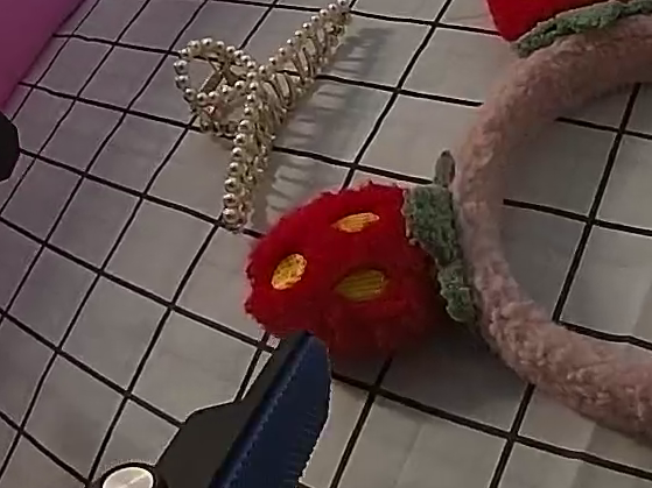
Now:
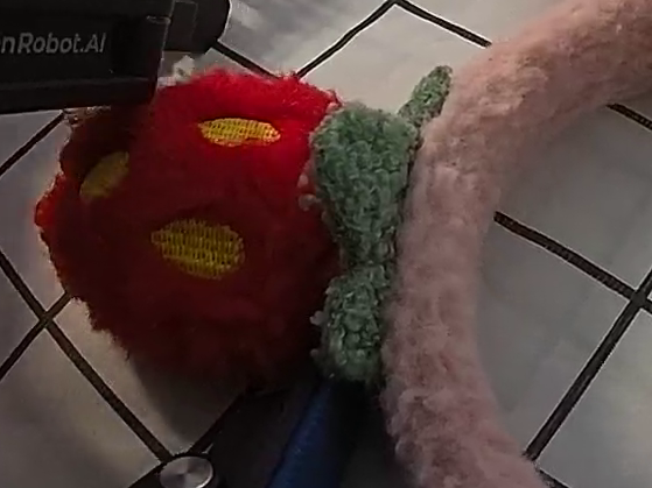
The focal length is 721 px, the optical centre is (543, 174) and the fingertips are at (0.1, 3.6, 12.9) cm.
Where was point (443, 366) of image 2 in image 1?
[504, 293]
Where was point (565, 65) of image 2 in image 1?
[508, 124]
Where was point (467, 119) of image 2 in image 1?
[469, 174]
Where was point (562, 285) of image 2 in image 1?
[548, 224]
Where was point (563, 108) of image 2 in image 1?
[517, 144]
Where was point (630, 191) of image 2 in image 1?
[570, 162]
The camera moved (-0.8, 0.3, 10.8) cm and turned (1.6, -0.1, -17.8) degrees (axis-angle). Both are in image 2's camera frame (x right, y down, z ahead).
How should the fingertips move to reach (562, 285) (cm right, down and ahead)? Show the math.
In image 1: (548, 224)
Lens distortion: small
Corrected for the turn = (548, 224) rotated by (-1.6, 0.1, 17.8) degrees = (531, 243)
Parallax in y = 243 − 285 = -42 px
Pixels from centre = 243 − 174 = 69 px
Depth = (focal length × move down − pixels from centre × move ahead) ÷ parallax = (721 × 0.3 − 69 × 10.8) ÷ (-42) = (216.3 − 745.2) ÷ (-42) = -528.9 ÷ (-42) = 12.6 cm
Right of the camera = (x − centre x) × depth ÷ focal length = (562 − 543) × 12.6 ÷ 721 = 0.3 cm
Down from the camera = (y − centre y) × depth ÷ focal length = (285 − 174) × 12.6 ÷ 721 = 1.9 cm
From the fingertips = (right, down, depth) − fingertips = (0.3, 1.9, 12.6) − (0.1, 3.6, 12.9) = (0.2, -1.7, -0.3) cm
Between the fingers? maybe
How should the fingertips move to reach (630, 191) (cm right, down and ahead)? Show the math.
In image 1: (570, 162)
Lens distortion: small
Corrected for the turn = (570, 162) rotated by (-1.6, 0.1, 17.8) degrees = (571, 191)
Parallax in x = 571 − 630 = -59 px
Pixels from centre = 571 − 543 = 28 px
Depth = (focal length × move right − pixels from centre × move ahead) ÷ parallax = (721 × (-0.8) − 28 × 10.8) ÷ (-59) = (-576.8 − 302.4) ÷ (-59) = -879.2 ÷ (-59) = 14.9 cm
Right of the camera = (x − centre x) × depth ÷ focal length = (630 − 543) × 14.9 ÷ 721 = 1.8 cm
Down from the camera = (y − centre y) × depth ÷ focal length = (191 − 174) × 14.9 ÷ 721 = 0.4 cm
From the fingertips = (right, down, depth) − fingertips = (1.8, 0.4, 14.9) − (0.1, 3.6, 12.9) = (1.7, -3.2, 2.0) cm
Between the fingers? no
